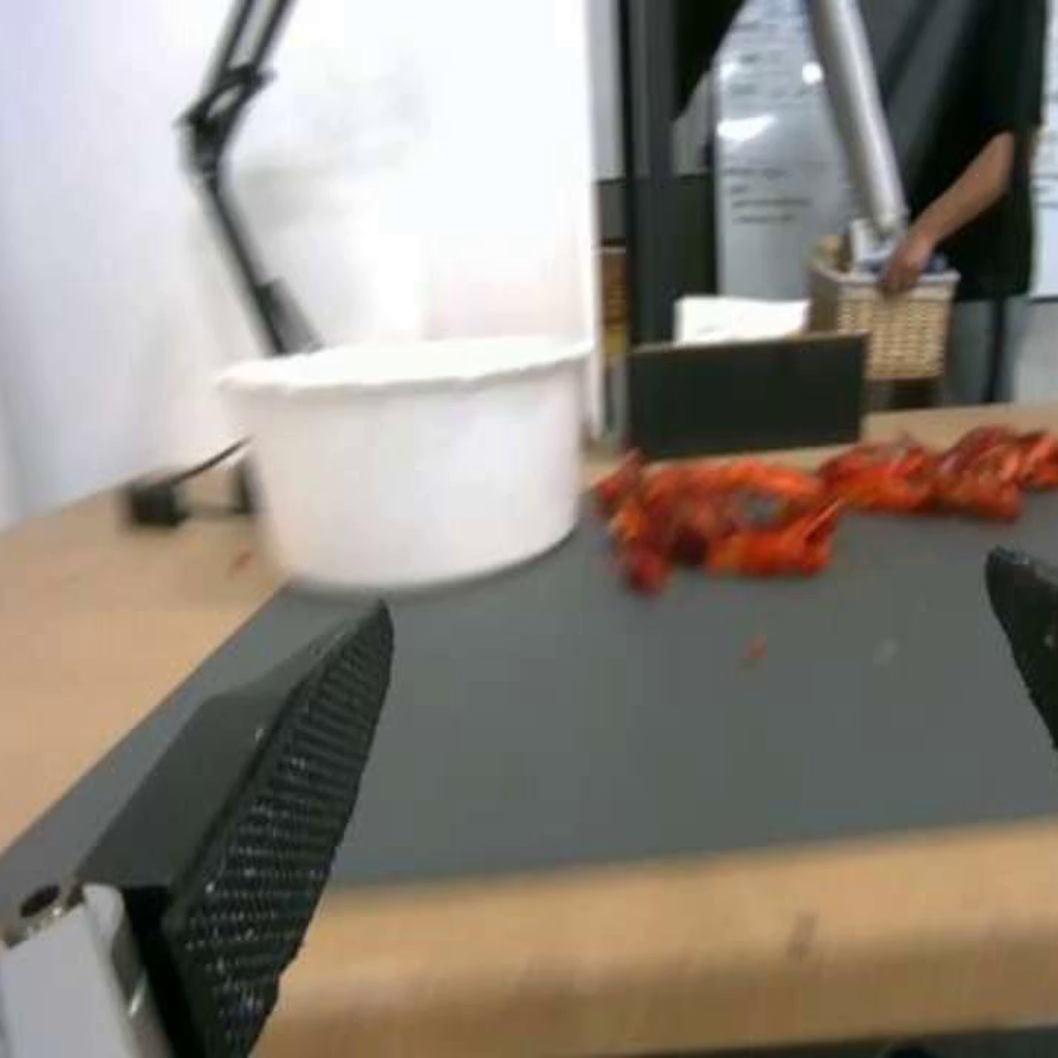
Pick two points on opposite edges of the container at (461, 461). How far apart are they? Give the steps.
Real size ≈ 17.9 cm
Opposite edges: (256, 476), (579, 453)
Size in pixels = √((579 − 256)² + (476 − 453)²) = 324 px
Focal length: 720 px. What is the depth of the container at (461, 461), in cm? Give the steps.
Distance from the camera = focal length × real size / size in pixels = 720 × 17.9 / 324 = 39.8 cm
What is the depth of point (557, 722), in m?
0.265
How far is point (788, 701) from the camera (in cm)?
26.8
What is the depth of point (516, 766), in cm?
24.1
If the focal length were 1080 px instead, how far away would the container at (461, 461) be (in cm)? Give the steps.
Distance from the camera = focal length × real size / size in pixels = 1080 × 17.9 / 324 = 59.7 cm
